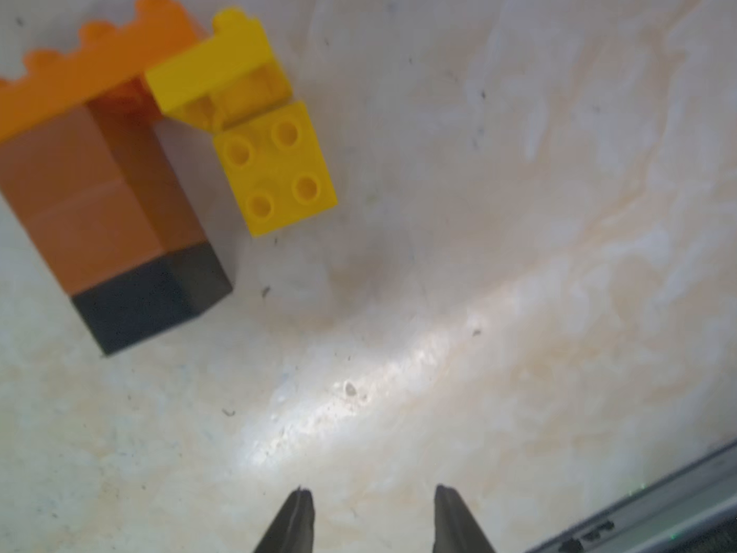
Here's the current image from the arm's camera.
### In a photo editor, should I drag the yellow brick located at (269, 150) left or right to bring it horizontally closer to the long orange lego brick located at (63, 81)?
left

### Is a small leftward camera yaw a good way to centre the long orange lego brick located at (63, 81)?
yes

